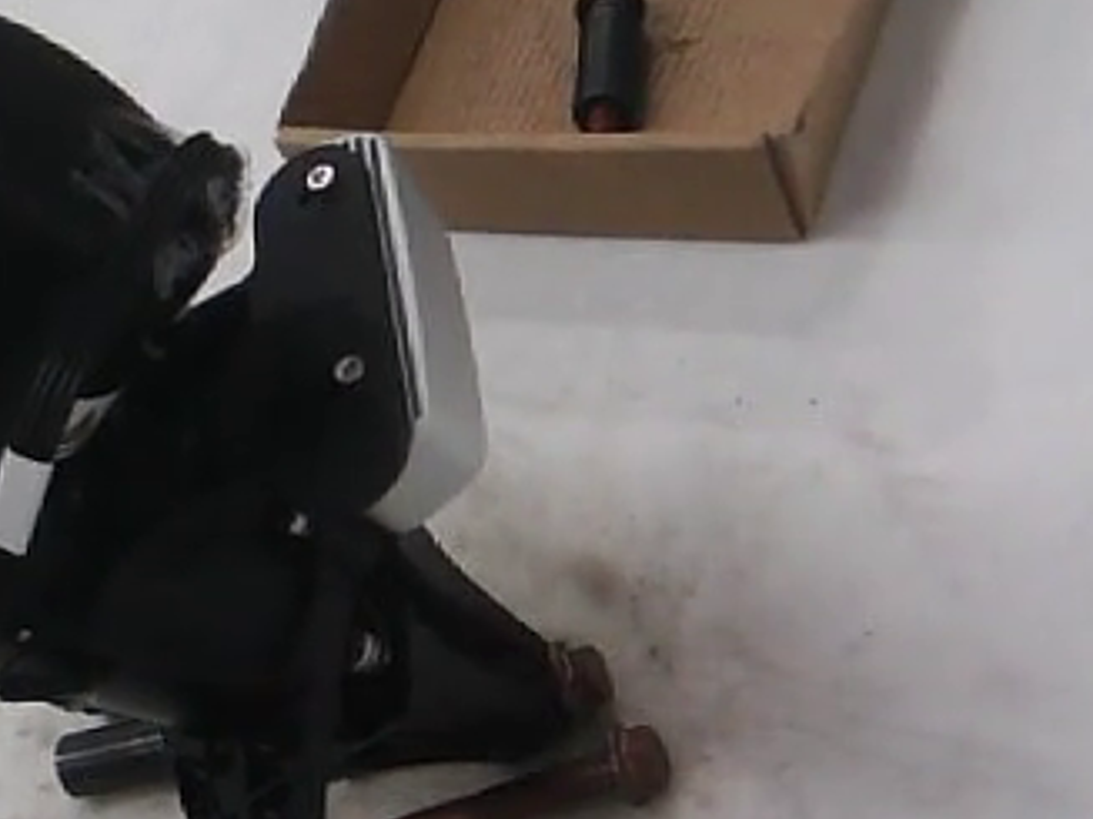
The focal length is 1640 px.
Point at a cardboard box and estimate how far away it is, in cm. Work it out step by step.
Position in the image: (442, 41)
Edges: (299, 78), (860, 78)
Apparent span = 860 − 299 = 561 px
Actual span ≈ 16.3 cm
Depth = focal length × actual span / apparent span = 1640 × 16.3 / 561 = 47.7 cm
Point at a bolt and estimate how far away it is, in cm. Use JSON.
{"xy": [630, 770], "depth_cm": 37.3}
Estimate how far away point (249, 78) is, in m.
0.563
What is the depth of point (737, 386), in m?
0.424
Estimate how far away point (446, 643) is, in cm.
35.5
